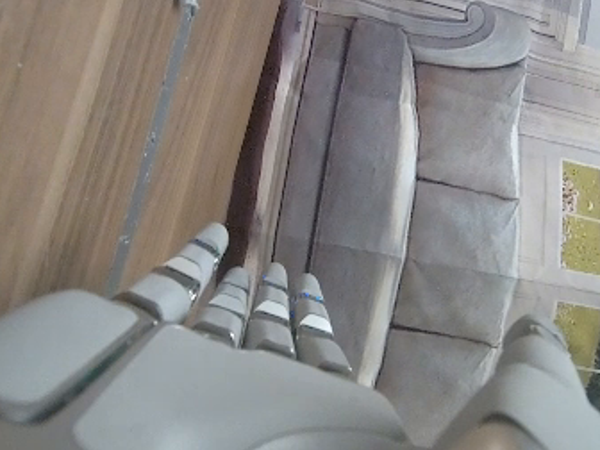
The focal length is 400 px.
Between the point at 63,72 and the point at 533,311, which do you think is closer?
the point at 63,72

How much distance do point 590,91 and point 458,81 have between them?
20.9 centimetres

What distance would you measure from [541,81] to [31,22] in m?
0.635

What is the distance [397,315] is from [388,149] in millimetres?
213

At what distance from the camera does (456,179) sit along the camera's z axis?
53.8 centimetres

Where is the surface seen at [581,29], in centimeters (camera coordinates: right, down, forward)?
(42.9, -27.4, 58.0)

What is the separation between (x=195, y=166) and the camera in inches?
15.24

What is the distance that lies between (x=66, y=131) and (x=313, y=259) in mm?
375

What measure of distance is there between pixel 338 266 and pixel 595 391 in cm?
40.4

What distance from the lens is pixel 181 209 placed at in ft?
1.235

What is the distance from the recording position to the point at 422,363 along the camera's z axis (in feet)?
1.740

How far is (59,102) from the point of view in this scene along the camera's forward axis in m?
0.182

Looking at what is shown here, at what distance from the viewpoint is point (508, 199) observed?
0.532 m

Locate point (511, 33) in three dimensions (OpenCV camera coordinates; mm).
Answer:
(318, -263, 581)

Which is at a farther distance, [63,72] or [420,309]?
[420,309]

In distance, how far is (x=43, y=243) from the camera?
193mm

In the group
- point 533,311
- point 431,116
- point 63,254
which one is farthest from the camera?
point 431,116

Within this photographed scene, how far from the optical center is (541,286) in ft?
1.642

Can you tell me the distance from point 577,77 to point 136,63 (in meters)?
0.625

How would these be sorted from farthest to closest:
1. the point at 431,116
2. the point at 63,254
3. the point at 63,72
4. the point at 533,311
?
the point at 431,116, the point at 533,311, the point at 63,254, the point at 63,72

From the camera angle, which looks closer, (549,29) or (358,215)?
(358,215)

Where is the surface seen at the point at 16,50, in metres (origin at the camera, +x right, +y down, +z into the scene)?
(-0.096, -0.054, 0.155)

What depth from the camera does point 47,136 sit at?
18.0 centimetres
